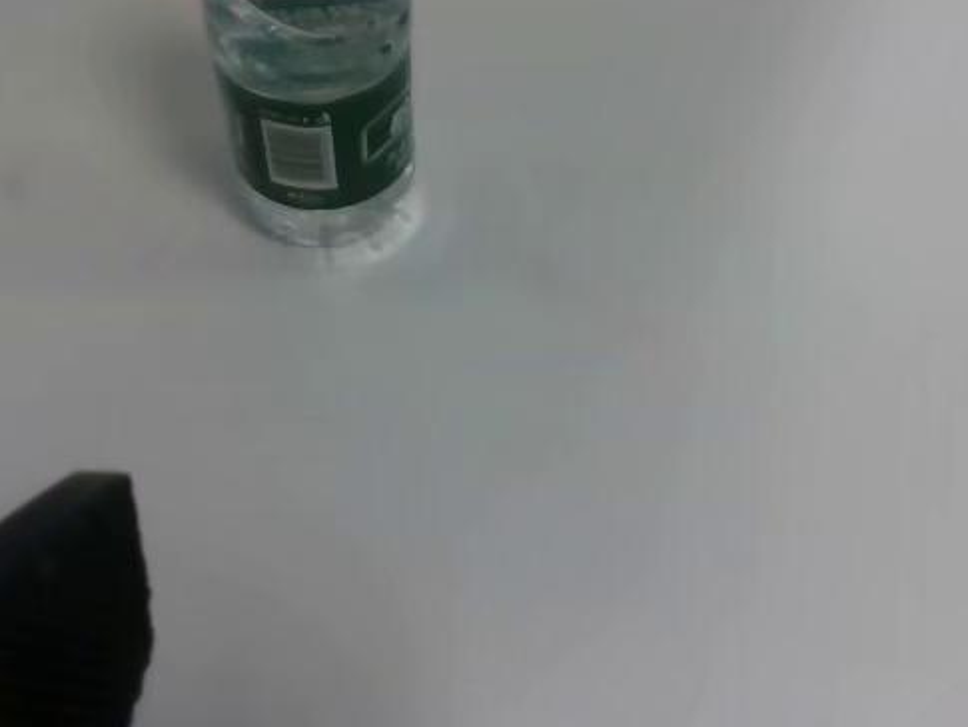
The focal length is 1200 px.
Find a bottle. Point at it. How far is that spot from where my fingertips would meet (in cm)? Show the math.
Where the fingertips would meet: pixel (633, 563), depth ≈ 12.0 cm
Bottle: pixel (312, 68), depth ≈ 34.8 cm
Ahead = object depth - fingertip depth = 34.8 - 12.0 = 22.8 cm
Right of the fingertips ≈ -8.4 cm
Down from the fingertips ≈ -8.4 cm
Distance = √(ahead² + right² + down²) = √(22.8² + (-8.4)² + (-8.4)²) = 25.7 cm
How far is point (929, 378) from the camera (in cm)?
42.0
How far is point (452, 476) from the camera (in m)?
0.380
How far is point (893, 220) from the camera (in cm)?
45.9
